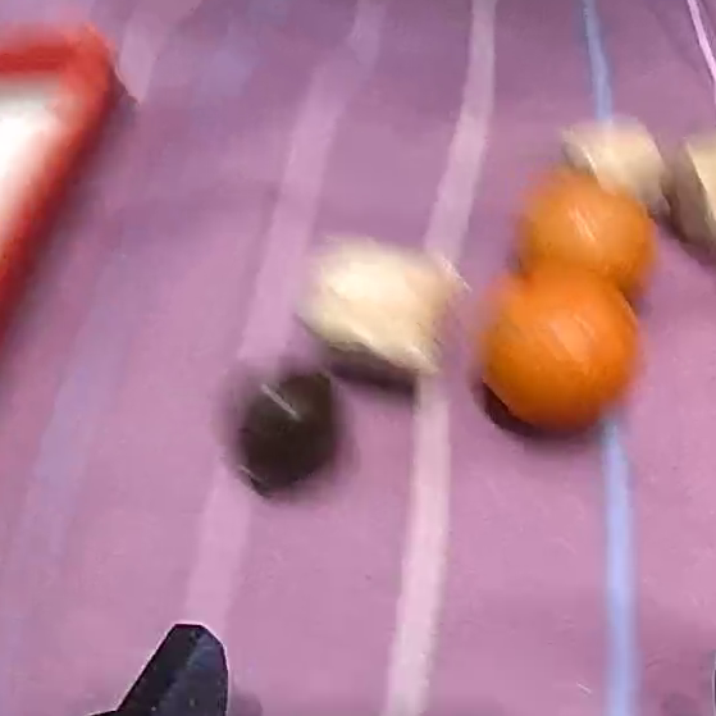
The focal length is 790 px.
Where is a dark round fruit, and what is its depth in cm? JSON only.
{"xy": [292, 427], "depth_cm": 16.0}
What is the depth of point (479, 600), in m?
0.158
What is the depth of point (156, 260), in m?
0.200
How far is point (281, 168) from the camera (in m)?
0.217
